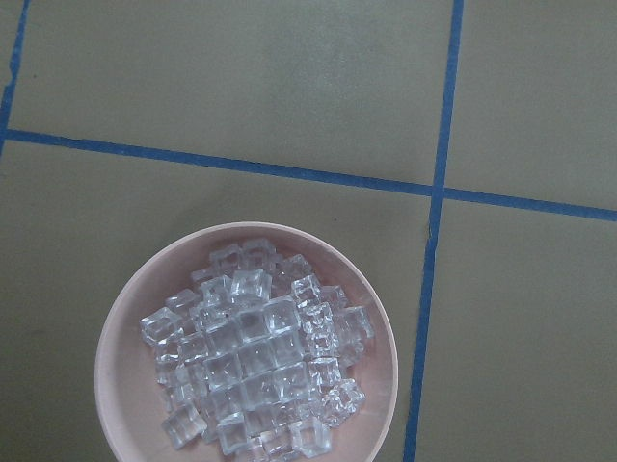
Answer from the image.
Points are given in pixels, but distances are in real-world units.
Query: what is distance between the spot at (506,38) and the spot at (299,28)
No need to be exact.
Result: approximately 0.20 metres
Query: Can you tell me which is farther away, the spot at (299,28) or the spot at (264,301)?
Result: the spot at (299,28)
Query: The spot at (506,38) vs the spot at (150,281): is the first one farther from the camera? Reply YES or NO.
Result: YES
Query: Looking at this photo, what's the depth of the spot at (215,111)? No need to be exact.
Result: approximately 0.41 metres
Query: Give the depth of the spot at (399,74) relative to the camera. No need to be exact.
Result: approximately 0.42 metres
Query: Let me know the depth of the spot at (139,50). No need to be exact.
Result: approximately 0.42 metres
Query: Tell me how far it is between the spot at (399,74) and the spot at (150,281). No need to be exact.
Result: approximately 0.29 metres
